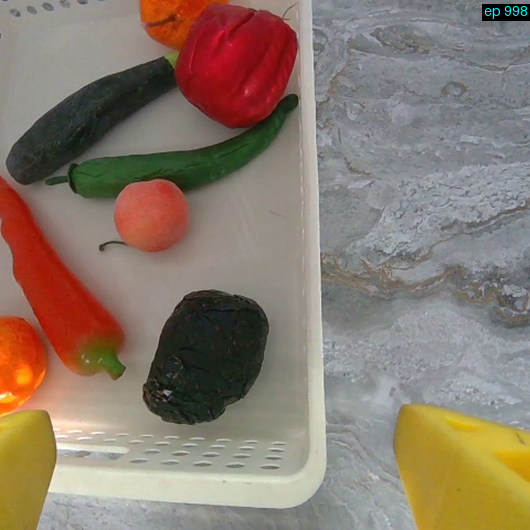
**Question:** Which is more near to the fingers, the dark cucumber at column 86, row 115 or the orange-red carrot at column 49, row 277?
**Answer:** the orange-red carrot

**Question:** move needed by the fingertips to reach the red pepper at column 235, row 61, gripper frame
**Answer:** right by 0.8 centimeters, then up by 7.3 centimeters, then forward by 19.1 centimeters

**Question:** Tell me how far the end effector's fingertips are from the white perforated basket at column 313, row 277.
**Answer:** 10.1 centimeters

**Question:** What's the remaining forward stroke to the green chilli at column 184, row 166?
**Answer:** 20.8 centimeters

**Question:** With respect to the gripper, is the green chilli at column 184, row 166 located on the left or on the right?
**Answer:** left

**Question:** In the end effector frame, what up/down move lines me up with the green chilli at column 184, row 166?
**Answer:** up by 1.1 centimeters

